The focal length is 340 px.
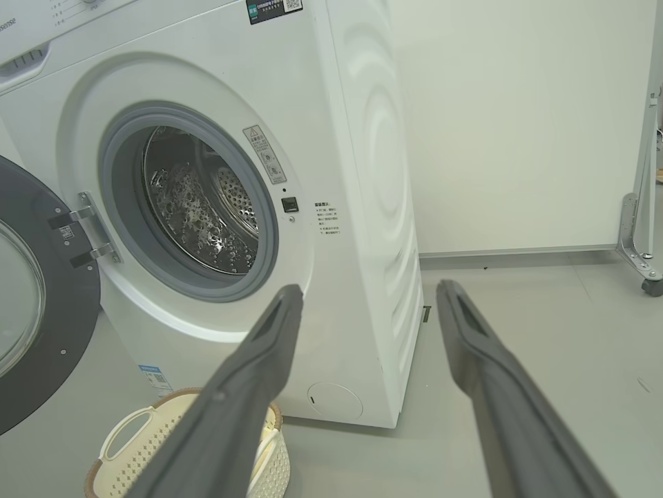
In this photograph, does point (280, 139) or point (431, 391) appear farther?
point (431, 391)

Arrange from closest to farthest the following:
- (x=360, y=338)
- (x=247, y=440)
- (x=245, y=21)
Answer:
1. (x=247, y=440)
2. (x=245, y=21)
3. (x=360, y=338)

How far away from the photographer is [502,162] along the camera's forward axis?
0.95 m

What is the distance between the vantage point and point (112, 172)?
1.978ft

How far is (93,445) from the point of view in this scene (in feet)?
2.68

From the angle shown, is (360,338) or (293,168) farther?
(360,338)

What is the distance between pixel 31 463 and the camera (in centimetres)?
81.2

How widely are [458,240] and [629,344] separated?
535 mm

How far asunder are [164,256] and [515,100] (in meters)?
0.93

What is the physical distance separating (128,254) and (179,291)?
11.8 centimetres

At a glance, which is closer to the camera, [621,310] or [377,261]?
[377,261]

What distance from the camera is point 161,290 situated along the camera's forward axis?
694mm

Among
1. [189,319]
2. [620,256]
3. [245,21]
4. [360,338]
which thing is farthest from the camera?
[620,256]

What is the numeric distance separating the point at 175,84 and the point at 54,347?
475mm

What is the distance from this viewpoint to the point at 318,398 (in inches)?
25.64

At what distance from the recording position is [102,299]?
746mm

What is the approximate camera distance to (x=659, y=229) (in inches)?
42.37

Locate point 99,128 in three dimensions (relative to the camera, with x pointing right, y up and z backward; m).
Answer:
(-0.358, 0.187, -0.564)

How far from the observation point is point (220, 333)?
681mm

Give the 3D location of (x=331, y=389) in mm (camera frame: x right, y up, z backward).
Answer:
(1, -255, -628)

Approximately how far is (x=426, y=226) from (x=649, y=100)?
684 millimetres

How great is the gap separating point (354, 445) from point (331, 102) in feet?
1.95

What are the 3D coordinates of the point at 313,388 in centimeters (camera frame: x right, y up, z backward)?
(-3.3, -25.8, -64.3)
